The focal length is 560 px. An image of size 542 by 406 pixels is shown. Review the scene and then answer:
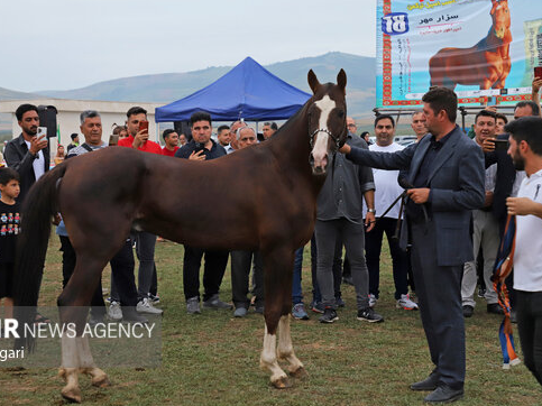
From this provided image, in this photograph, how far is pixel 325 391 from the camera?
462 centimetres

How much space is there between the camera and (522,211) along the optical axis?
3288 mm

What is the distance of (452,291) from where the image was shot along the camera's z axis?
4.46 metres

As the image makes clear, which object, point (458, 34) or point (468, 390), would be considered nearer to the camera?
point (468, 390)

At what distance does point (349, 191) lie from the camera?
6.92m

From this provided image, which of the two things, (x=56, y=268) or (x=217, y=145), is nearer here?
(x=217, y=145)

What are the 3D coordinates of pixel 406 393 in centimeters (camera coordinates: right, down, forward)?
(110, 154, 459)

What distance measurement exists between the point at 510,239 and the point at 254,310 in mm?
4548

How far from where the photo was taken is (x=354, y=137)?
23.6 ft

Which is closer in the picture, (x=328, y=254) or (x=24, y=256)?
(x=24, y=256)

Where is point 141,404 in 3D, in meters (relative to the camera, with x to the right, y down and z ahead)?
(-0.98, 1.54, 4.30)

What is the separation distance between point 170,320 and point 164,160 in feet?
9.48

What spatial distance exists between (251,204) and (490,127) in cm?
380

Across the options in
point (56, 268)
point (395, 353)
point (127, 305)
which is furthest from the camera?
point (56, 268)

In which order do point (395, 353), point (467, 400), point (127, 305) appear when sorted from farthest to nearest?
point (127, 305)
point (395, 353)
point (467, 400)

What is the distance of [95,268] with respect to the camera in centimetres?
452

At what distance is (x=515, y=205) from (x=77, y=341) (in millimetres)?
3475

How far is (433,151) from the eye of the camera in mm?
4673

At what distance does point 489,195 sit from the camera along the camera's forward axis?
7.18 meters

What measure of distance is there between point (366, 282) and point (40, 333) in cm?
389

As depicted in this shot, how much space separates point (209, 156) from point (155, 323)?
225 cm

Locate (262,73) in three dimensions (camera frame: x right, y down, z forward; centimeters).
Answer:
(-21, -295, 1285)

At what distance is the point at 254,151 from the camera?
16.8ft
